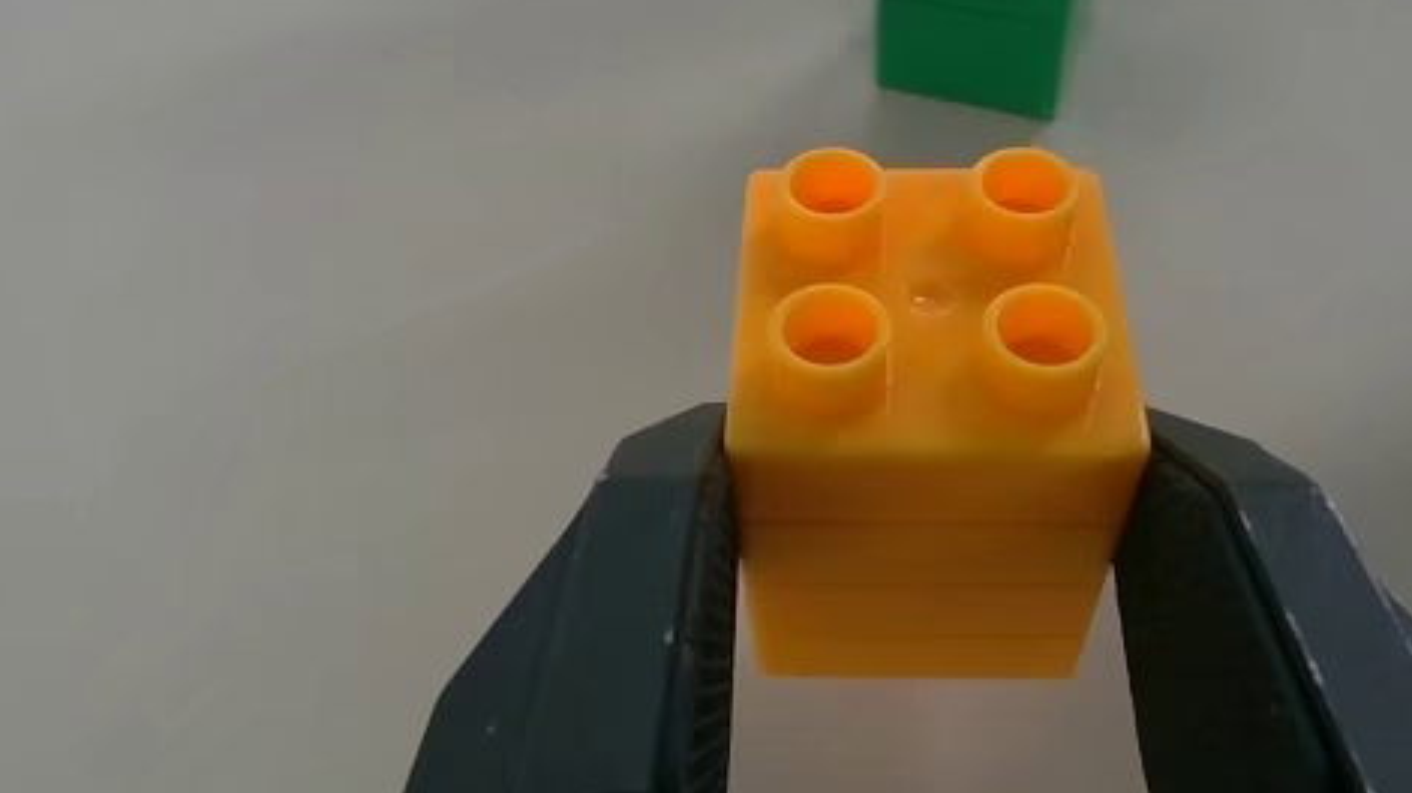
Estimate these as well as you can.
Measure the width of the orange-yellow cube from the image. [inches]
roughly 1.2 in
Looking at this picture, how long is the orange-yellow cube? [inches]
roughly 1.8 in
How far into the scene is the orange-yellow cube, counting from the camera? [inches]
roughly 3.6 in
